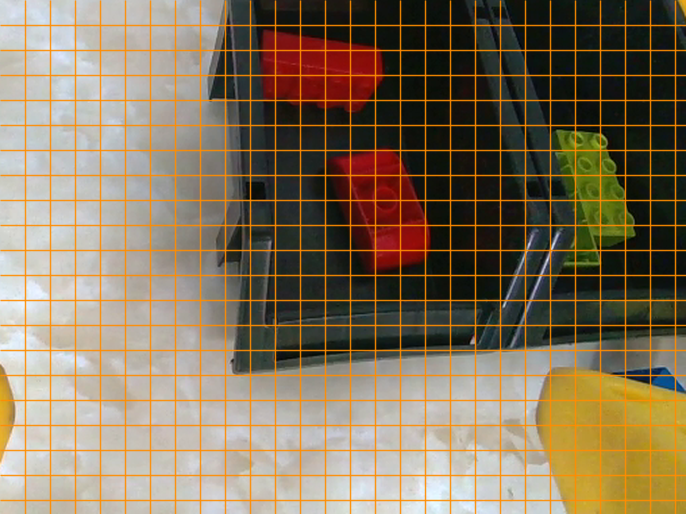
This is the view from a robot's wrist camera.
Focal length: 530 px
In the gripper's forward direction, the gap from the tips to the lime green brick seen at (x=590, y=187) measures 19.4 centimeters.
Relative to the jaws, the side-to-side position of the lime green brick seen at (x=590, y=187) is 17.3 centimeters right.
